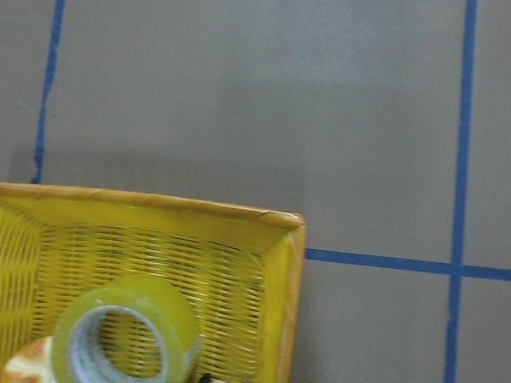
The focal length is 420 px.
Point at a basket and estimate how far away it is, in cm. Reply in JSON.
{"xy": [60, 241], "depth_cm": 39.3}
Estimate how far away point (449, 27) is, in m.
0.389
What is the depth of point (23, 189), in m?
0.340
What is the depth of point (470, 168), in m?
0.376
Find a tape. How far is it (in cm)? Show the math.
Location: (148, 298)
Edge pixels: (55, 329), (198, 329)
Size in the image = 198 - 55 = 143 px
Physical size ≈ 11.6 cm
Depth = focal length × physical size / size in the image = 420 × 11.6 / 143 = 34.1 cm
